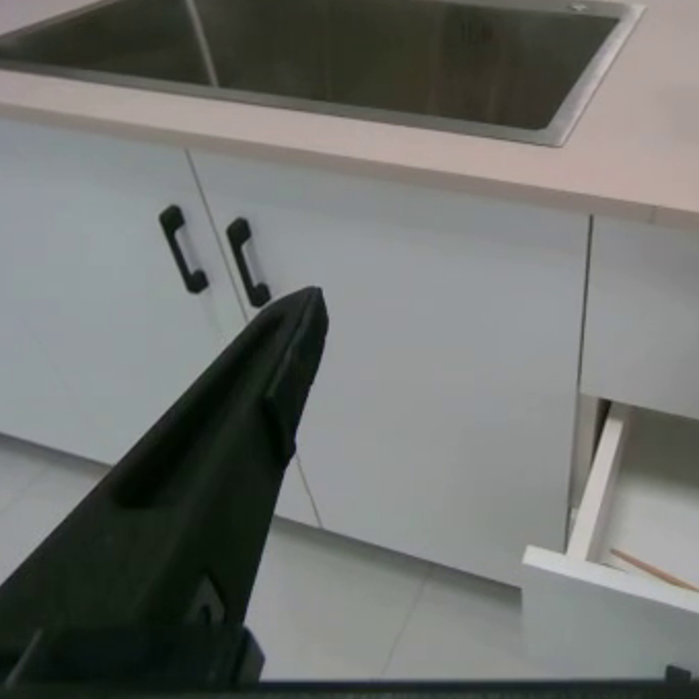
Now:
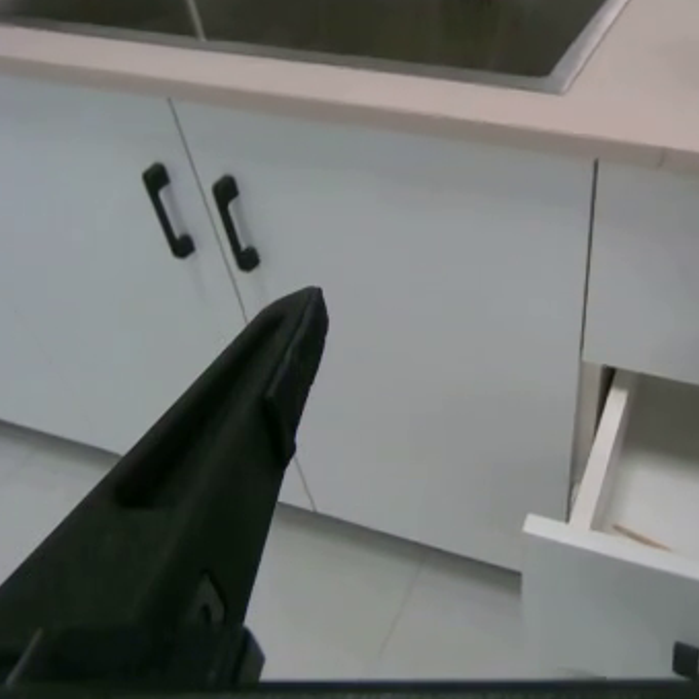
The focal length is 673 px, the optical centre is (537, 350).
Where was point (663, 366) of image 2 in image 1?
[656, 400]
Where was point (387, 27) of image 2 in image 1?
[391, 61]
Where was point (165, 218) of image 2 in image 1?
[180, 256]
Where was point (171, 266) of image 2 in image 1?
[184, 299]
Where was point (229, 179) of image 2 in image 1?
[242, 222]
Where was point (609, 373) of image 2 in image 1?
[605, 405]
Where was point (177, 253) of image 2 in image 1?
[191, 288]
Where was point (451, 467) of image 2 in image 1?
[453, 490]
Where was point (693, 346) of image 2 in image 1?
[685, 382]
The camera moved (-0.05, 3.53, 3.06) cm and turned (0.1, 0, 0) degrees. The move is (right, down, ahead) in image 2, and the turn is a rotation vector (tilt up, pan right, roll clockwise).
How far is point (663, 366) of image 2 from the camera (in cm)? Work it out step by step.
Match in image 1: (656, 400)
Lens distortion: small
With the camera's turn undone = (656, 400) rotated by (-0.1, 0, 0) degrees = (656, 401)
Disparity in y = 401 - 366 = 35 px
Pixels from centre = 401 - 350 = 51 px
Depth = (focal length * move down - pixels from centre * move ahead) / disparity = (673 * 3.53 - 51 * 3.06) / 35 = (2375.69 - 156.06) / 35 = 2219.63 / 35 = 63.4 cm
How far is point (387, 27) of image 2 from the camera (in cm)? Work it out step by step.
Match in image 1: (391, 61)
Lens distortion: small
With the camera's turn undone = (391, 61) rotated by (-0.1, 0, 0) degrees = (391, 62)
Disparity in y = 62 - 27 = 35 px
Pixels from centre = 62 - 350 = -288 px
Depth = (focal length * move down - pixels from centre * move ahead) / disparity = (673 * 3.53 - (-288) * 3.06) / 35 = (2375.69 - (-881.28)) / 35 = 3256.97 / 35 = 93.1 cm
